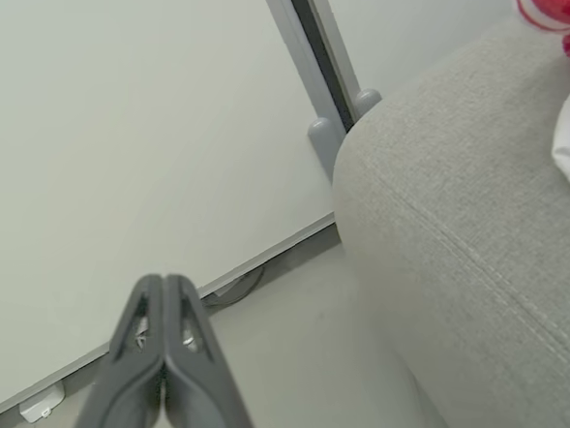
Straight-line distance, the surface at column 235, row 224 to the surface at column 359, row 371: thirty centimetres.
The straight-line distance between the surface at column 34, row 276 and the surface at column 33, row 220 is ten centimetres.
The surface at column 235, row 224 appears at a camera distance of eighty-one centimetres.
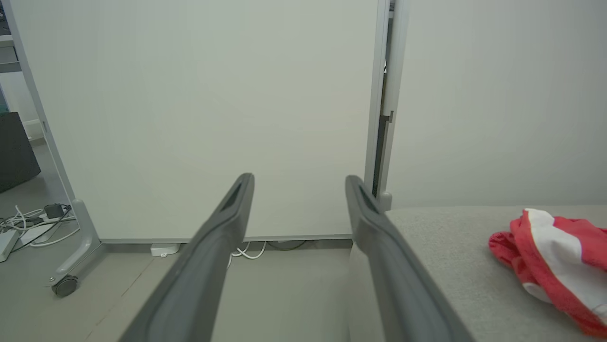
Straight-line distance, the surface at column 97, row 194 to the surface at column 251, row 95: sixty-two centimetres.
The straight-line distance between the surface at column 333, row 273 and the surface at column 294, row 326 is twenty-one centimetres.
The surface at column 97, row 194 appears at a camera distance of seventy-five centimetres.
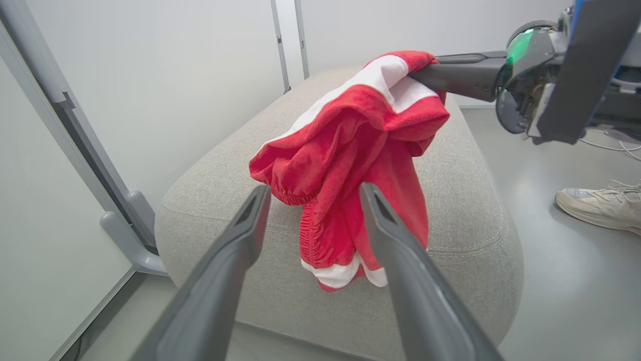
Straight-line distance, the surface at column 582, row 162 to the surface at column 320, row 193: one hundred twenty-three centimetres.
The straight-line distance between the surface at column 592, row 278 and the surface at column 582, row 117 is sixty-seven centimetres.
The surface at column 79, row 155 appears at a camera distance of fifty centimetres.
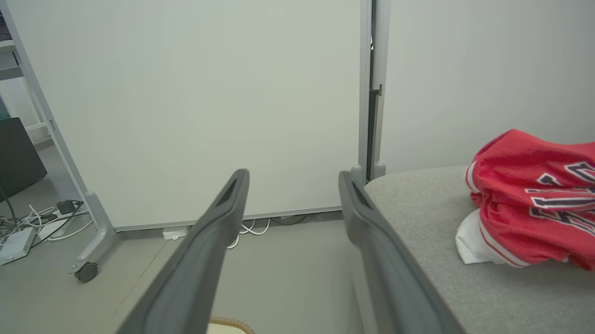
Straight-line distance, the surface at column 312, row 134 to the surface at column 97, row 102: sixty-six centimetres.
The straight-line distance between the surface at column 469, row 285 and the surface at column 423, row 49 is sixty-three centimetres.
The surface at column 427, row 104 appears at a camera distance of seventy-one centimetres.
